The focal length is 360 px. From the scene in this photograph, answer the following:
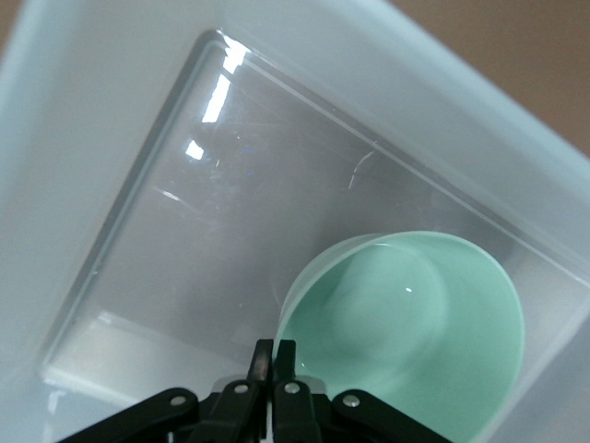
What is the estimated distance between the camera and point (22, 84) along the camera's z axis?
0.171 meters

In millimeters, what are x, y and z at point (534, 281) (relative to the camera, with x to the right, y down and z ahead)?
(153, 37, 230)

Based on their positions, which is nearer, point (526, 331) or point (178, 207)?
point (178, 207)

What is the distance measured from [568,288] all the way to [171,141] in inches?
10.36

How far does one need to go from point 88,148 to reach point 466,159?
0.204 m

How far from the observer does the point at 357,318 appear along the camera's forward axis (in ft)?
0.699

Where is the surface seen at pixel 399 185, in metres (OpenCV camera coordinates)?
(0.058, -0.023, 0.204)

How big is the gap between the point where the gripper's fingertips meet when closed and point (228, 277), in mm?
63

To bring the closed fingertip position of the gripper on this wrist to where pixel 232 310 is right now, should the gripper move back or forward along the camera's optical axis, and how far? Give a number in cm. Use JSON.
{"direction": "forward", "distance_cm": 5.0}

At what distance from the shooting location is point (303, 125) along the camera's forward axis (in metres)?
0.190

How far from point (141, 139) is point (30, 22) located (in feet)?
0.224

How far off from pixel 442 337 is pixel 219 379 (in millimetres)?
138

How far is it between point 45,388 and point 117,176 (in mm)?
140

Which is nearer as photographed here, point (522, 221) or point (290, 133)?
point (290, 133)

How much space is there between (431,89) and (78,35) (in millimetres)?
178

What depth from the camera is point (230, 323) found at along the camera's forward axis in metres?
0.216

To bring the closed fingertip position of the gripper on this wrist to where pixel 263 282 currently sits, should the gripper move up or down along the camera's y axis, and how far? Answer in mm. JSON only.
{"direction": "up", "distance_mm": 28}

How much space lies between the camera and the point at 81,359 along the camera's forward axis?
21.3cm

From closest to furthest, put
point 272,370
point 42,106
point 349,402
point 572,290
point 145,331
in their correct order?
point 349,402, point 272,370, point 42,106, point 145,331, point 572,290

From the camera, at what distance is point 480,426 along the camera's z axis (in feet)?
0.551

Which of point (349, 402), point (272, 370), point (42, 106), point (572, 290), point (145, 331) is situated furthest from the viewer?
point (572, 290)

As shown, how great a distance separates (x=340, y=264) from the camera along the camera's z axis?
8.01 inches

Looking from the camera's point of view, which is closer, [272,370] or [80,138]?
[272,370]

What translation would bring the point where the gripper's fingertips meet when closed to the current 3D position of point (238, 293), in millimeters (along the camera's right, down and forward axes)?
(-25, -22, 47)

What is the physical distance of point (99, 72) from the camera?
0.173 meters

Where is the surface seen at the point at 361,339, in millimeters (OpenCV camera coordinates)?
(39, 69, 216)

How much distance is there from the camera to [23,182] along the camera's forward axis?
184 millimetres
